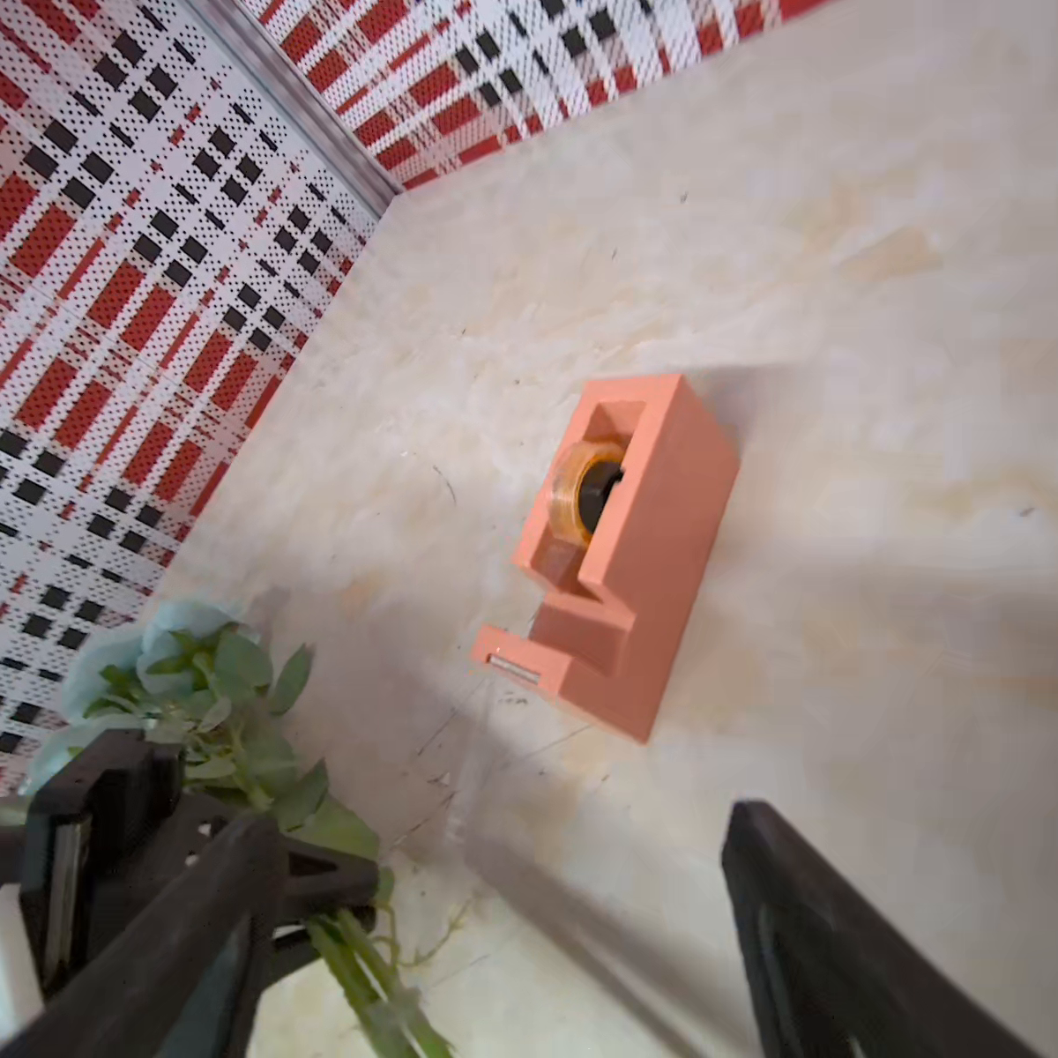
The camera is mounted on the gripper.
**I need the width of the tape dispenser seen at 632,550. Use centimetres.**
About 7.0 cm

**The tape dispenser seen at 632,550: how long? Use centimetres.**
About 11.5 cm

**Say the depth of the tape dispenser seen at 632,550. Use centimetres.**
About 20.0 cm

